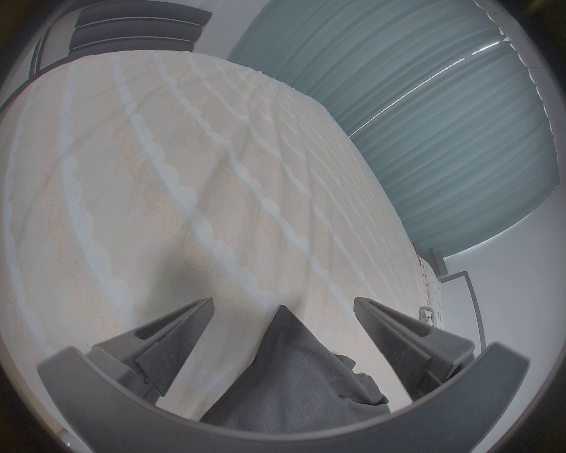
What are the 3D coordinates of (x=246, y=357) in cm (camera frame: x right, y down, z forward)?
(-2.7, 9.8, 9.1)

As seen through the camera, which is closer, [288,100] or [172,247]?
[172,247]

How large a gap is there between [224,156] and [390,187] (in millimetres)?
1557

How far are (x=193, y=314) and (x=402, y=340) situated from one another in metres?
0.098

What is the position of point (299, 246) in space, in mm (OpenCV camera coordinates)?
(19, 23, 173)

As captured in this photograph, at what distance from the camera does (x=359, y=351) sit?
0.172 m

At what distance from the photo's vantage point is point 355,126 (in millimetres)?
1107

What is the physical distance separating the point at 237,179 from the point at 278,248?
8.4 cm

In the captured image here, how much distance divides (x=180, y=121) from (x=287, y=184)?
0.154 meters

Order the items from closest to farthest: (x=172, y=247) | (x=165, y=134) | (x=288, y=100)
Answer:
(x=172, y=247)
(x=165, y=134)
(x=288, y=100)

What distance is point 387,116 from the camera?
0.931 metres

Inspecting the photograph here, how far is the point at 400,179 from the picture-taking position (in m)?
1.151

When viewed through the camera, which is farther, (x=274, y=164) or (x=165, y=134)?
(x=274, y=164)

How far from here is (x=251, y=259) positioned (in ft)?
0.424

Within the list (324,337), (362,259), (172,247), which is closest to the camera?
(172,247)

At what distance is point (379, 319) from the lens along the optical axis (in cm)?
6.0

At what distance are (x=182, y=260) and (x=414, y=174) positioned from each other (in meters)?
1.657

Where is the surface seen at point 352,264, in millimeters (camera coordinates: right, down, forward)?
(118, 65, 241)

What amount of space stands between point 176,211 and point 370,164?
153.4 cm

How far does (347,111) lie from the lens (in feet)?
3.503

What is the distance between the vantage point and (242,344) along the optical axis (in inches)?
3.71

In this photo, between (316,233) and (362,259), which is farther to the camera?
(362,259)

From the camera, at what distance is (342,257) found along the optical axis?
0.229 m
